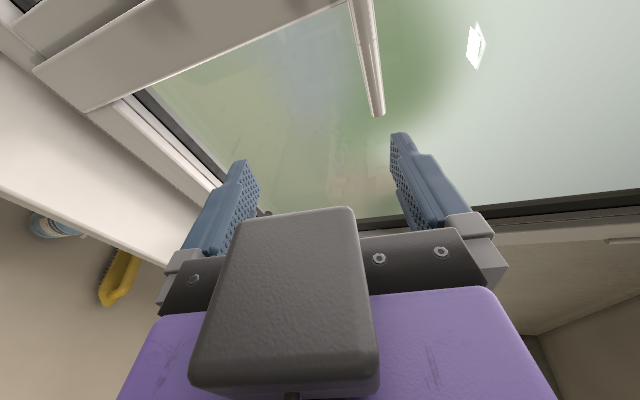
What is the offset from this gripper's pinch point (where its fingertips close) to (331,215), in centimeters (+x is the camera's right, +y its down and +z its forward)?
(0.3, 2.9, -10.2)

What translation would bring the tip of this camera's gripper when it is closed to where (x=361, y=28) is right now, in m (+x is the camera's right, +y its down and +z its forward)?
(0.032, -0.106, 0.015)

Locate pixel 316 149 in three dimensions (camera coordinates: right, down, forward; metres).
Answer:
(-0.007, -0.102, 0.454)

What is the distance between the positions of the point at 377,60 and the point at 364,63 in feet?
0.04

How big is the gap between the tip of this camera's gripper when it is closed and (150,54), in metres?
0.25

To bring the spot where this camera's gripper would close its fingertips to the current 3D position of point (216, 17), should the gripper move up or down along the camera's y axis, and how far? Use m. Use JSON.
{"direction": "up", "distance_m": 0.150}

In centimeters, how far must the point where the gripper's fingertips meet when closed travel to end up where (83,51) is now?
31.6

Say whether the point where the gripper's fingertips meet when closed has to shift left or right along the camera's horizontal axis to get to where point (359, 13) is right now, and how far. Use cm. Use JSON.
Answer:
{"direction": "right", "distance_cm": 2.9}

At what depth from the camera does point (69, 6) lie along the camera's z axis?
9.38 inches

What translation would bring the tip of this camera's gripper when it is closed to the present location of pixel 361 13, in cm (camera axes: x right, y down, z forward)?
(3.0, -11.1, 0.8)

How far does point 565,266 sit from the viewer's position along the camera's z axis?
30.59 inches

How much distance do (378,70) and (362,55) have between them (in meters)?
0.02

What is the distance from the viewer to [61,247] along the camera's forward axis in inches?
21.08

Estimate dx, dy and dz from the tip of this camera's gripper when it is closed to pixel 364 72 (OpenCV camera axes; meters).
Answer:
(0.040, -0.088, 0.044)

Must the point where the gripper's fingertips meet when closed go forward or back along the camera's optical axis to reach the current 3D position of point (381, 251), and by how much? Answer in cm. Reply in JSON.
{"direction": "back", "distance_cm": 8.7}

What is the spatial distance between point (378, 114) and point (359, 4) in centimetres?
9.3

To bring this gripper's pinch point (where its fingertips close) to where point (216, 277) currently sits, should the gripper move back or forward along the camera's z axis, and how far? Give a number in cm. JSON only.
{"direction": "back", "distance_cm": 8.3}

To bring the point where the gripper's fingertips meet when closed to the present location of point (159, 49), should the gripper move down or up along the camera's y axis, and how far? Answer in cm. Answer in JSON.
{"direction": "up", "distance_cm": 13.8}

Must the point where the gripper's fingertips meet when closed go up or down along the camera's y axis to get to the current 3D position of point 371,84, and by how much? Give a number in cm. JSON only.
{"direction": "up", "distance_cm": 8.1}

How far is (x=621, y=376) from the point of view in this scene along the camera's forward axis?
3.457 feet
